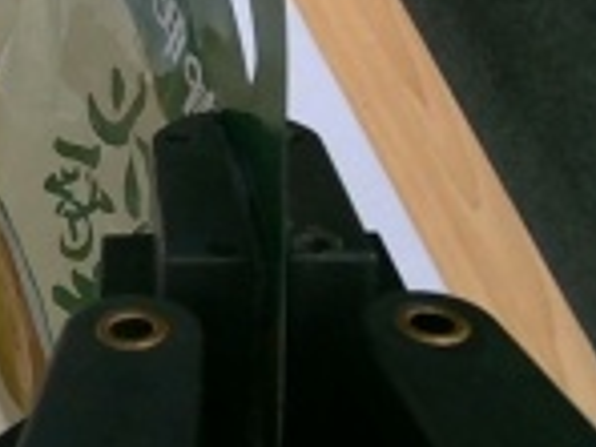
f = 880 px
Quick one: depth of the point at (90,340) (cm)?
6.8 centimetres.
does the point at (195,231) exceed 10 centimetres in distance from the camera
Nope.
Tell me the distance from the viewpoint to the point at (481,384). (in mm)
68 millimetres.
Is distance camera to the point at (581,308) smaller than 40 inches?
Nope.
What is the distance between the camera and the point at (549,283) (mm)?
416 millimetres.
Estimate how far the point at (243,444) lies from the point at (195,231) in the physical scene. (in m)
0.019 metres.
